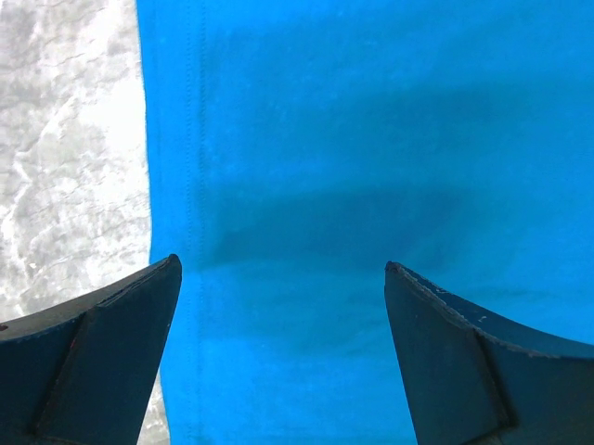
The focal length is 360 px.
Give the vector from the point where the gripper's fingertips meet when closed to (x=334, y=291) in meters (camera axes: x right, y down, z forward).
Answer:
(0.026, 0.018, 0.043)

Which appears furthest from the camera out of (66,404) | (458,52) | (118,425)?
(458,52)

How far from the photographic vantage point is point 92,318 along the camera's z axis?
0.283 ft

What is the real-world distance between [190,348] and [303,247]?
0.288 feet

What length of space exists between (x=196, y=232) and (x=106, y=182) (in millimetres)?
50

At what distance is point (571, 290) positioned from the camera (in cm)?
19.1

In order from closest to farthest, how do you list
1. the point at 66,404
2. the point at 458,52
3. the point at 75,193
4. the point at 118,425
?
the point at 66,404 → the point at 118,425 → the point at 458,52 → the point at 75,193

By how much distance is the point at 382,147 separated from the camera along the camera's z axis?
17.1 centimetres

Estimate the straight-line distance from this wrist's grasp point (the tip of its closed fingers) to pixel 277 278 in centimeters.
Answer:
4.3

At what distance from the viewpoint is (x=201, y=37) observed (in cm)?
15.9

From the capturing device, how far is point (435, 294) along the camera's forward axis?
0.105 metres

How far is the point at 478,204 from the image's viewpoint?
17.8 centimetres

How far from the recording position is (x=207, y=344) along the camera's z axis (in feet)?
0.667

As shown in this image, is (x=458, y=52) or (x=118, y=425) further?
(x=458, y=52)

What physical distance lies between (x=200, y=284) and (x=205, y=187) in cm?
5.2

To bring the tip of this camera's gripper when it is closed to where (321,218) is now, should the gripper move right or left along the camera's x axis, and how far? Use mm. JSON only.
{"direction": "right", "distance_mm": 19}

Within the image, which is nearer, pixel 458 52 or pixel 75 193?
pixel 458 52

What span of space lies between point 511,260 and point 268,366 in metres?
0.143

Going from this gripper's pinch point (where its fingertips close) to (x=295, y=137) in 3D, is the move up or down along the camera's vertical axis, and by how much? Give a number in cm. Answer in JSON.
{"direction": "up", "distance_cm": 5.9}

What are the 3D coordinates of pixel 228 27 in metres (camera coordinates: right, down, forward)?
(-0.029, -0.086, 0.157)

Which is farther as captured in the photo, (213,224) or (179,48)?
(213,224)

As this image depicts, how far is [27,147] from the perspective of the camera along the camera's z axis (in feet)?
0.574

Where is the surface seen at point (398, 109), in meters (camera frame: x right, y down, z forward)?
(0.047, -0.053, 0.166)

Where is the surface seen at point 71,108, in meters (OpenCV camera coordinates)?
(-0.105, -0.055, 0.169)

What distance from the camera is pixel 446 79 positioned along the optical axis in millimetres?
162

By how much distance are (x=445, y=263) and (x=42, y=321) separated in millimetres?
171

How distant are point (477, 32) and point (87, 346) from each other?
0.606 feet
